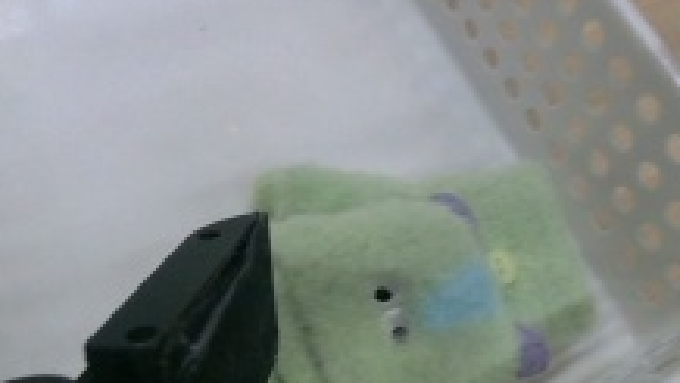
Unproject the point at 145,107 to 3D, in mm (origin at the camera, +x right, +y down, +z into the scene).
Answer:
(-68, -30, 253)

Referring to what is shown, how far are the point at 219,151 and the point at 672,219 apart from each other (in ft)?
0.507

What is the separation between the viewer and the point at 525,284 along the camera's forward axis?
19.8 centimetres

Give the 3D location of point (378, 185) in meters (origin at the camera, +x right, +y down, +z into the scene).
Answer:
(0.012, -0.002, 0.201)

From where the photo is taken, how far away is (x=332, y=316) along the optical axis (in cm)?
17.3

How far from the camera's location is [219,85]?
26.1 cm

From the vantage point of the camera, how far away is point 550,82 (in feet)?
0.752

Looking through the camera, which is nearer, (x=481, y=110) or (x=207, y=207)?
(x=207, y=207)

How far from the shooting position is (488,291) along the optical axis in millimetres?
183

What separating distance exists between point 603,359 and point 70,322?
0.172 meters

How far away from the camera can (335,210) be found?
7.55 inches

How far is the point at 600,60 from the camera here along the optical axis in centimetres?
20.4

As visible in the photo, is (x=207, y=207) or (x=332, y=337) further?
(x=207, y=207)

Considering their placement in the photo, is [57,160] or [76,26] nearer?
[57,160]

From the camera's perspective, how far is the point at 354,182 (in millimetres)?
201

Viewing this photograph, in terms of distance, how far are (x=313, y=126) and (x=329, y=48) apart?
3.8cm

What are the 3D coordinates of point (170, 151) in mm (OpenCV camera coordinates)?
(-58, -14, 246)

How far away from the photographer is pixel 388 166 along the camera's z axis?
25.2 centimetres

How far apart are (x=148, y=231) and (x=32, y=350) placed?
4.8cm

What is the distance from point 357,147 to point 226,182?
0.160 ft

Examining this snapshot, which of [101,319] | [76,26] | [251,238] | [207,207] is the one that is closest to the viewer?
[251,238]

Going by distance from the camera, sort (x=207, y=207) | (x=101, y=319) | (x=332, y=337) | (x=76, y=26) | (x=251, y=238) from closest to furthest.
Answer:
(x=251, y=238)
(x=332, y=337)
(x=101, y=319)
(x=207, y=207)
(x=76, y=26)

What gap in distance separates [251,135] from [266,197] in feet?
0.188
